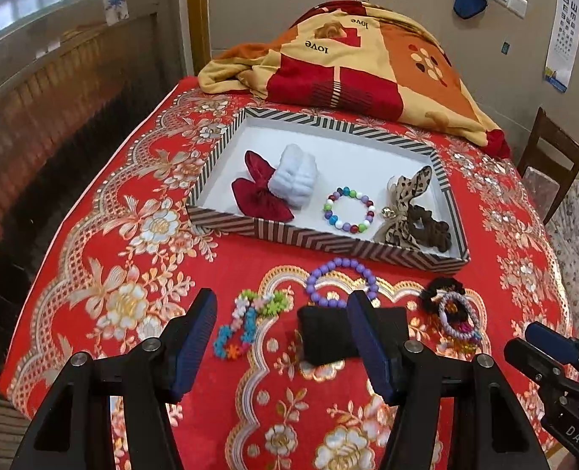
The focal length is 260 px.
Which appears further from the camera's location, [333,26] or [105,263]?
[333,26]

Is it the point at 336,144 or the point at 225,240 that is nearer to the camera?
the point at 225,240

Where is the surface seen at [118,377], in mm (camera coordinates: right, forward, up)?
(-54, 61, -46)

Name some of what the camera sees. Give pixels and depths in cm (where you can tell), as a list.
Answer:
- striped tray (328, 246): 27.0 cm
- white scrunchie (294, 176): 28.9 cm
- black band (326, 339)
- flower bracelet (248, 322)
- purple bead bracelet (341, 280)
- wooden chair (555, 159)

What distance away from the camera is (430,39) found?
21.12 inches

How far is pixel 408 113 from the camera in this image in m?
0.451

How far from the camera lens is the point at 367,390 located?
0.203 m

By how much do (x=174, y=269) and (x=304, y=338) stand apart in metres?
0.152

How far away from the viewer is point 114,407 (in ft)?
0.535

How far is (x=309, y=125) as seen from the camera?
0.398 m

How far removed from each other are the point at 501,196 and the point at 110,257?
0.658 metres

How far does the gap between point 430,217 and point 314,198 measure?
0.507ft

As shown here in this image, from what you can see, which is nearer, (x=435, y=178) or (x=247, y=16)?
(x=435, y=178)

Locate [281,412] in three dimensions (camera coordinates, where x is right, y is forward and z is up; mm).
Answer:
(-5, 188, -152)

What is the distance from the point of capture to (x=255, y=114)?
395mm

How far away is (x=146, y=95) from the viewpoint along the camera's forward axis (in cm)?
54.5

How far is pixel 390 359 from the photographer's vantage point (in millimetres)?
73

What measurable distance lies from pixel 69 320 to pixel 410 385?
31.7cm
